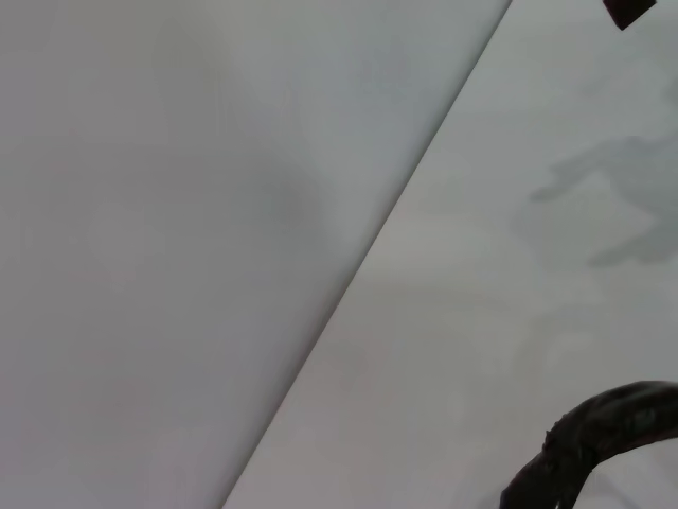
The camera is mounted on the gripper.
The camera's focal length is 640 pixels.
Q: What is the distance between the camera and pixel 146,321 (inches)? Answer in JSON.
A: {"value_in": 12.8}
Q: the depth at the pale wall at 160,212 (inches)? Answer in JSON.
A: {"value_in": 12.5}
Q: What's the depth to pixel 675,467 (inches)? Answer in JSON.
A: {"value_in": 12.7}
Q: What's the length of the vector from the pale wall at 160,212 to pixel 283,341 (inches)? Answer in JSON.
A: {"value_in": 5.7}
Q: Could you figure out which of pixel 88,206 and pixel 316,361 is farther away? Answer in JSON.
A: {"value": "pixel 316,361"}
